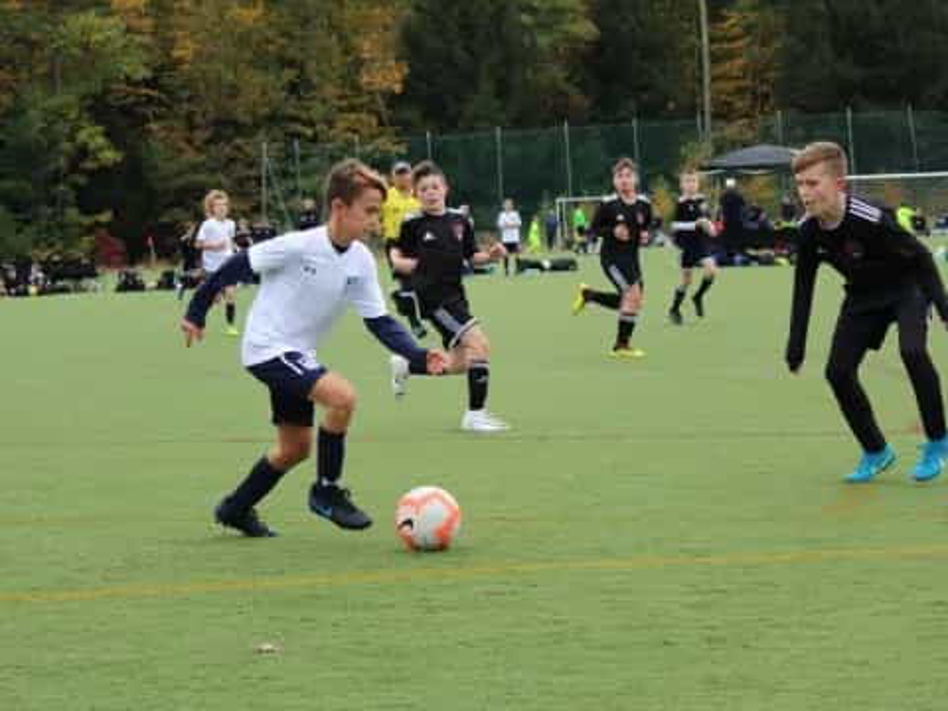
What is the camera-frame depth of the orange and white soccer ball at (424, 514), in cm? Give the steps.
Edge pixels: (394, 517), (461, 517)
True span parallel to the image plane ~ 27.5 cm
Apparent span = 461 - 394 = 67 px
Focal length ~ 2160 px
Distance = focal length * true span / apparent span = 2160 * 27.5 / 67 = 886.6 cm
